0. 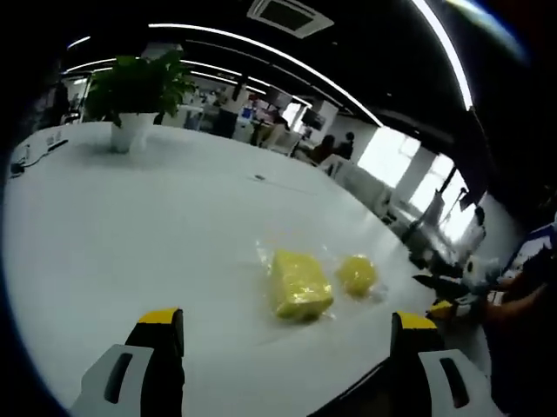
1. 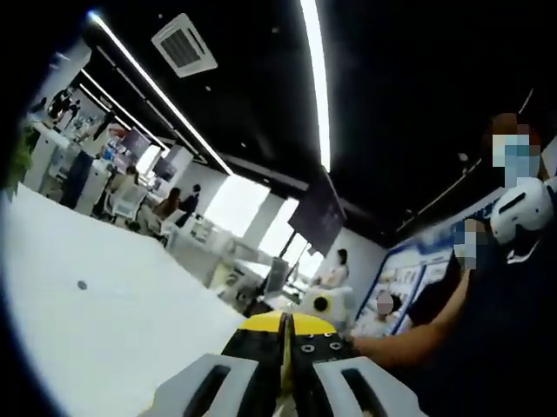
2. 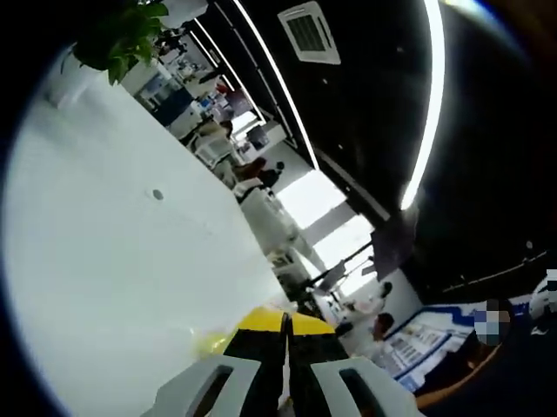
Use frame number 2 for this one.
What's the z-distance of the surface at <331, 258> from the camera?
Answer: 480.3 cm
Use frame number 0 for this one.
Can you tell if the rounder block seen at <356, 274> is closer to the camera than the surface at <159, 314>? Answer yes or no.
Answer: no
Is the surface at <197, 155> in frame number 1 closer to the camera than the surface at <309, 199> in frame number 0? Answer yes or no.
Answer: no
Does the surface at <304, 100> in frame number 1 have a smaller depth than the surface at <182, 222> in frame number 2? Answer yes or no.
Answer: no
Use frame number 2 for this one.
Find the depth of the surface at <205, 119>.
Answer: 262.1 cm
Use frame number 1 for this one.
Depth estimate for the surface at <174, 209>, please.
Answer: 276.1 cm
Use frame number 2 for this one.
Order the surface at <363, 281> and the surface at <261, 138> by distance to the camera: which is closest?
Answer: the surface at <261, 138>
